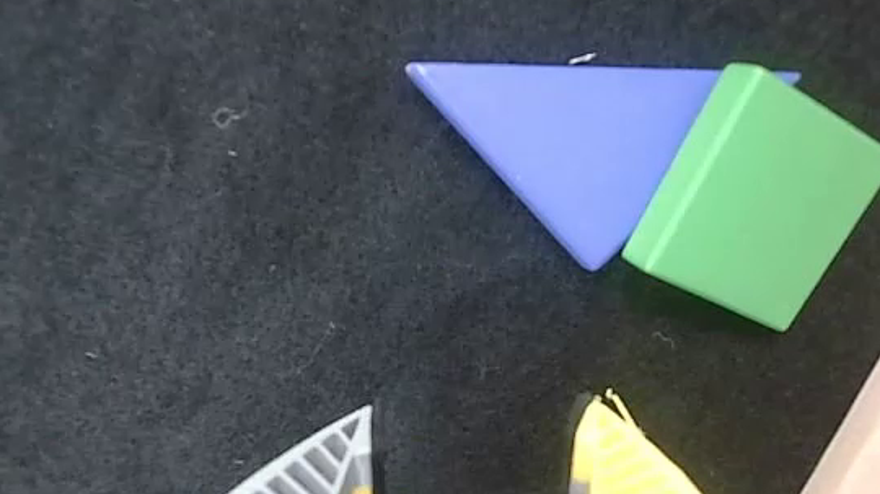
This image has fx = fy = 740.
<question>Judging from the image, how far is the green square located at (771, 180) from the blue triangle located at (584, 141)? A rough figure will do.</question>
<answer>Straight line: 0.03 m.</answer>
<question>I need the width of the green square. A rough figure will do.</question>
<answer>It's about 0.03 m across.</answer>
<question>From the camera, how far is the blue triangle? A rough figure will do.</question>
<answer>Looks like 0.13 m.</answer>
